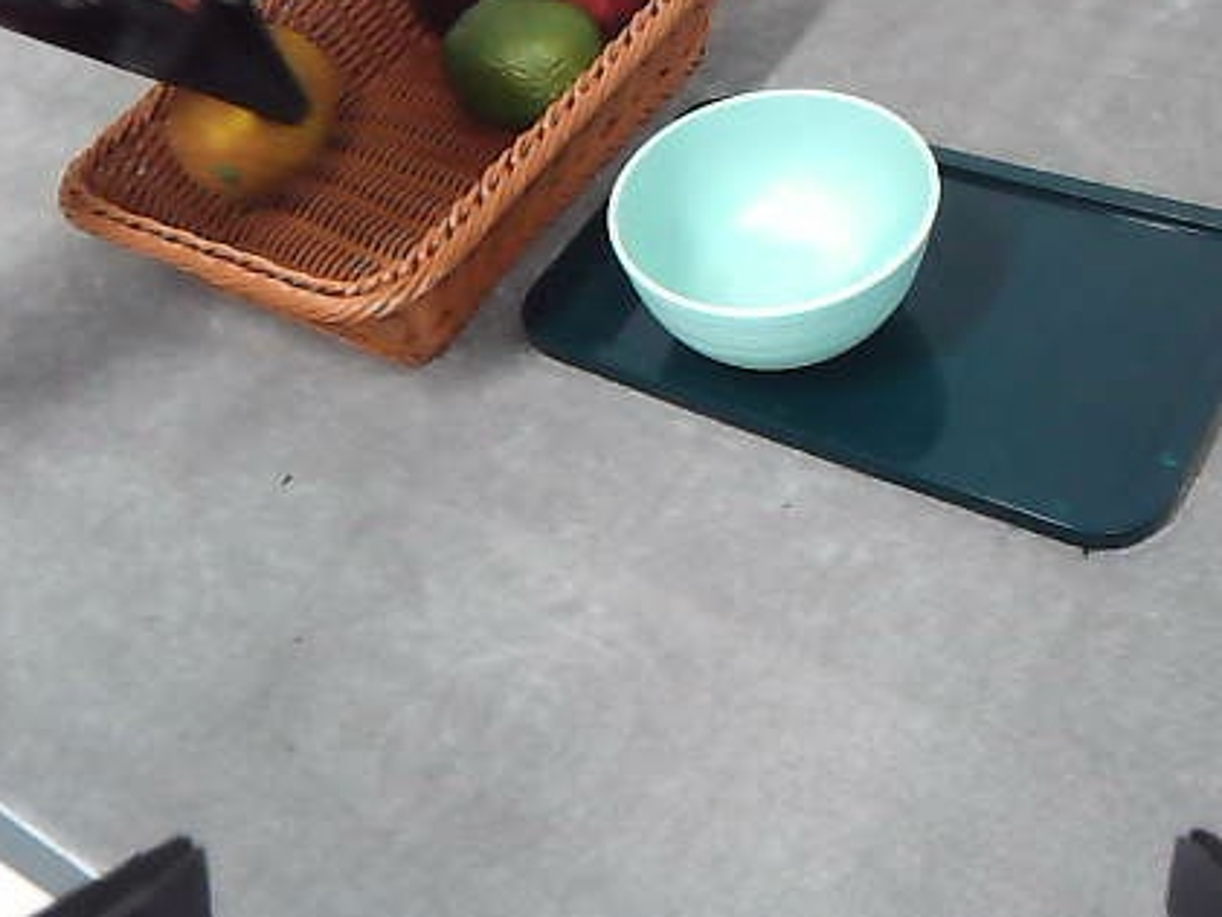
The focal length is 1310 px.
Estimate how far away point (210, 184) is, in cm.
57.3
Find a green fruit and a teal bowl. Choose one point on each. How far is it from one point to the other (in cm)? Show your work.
Green fruit: at (521, 50), depth ≈ 55.2 cm
Teal bowl: at (770, 219), depth ≈ 52.1 cm
Difference across the image ≈ 12.9 cm
Depth difference = 55.2 - 52.1 = 3.1 cm
Total distance = √(difference across the image² + depth difference²) = √(12.9² + 3.1²) = 13.3 cm
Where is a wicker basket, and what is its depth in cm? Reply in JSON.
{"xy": [486, 187], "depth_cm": 49.7}
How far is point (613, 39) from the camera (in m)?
0.588
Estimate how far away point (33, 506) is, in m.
0.524
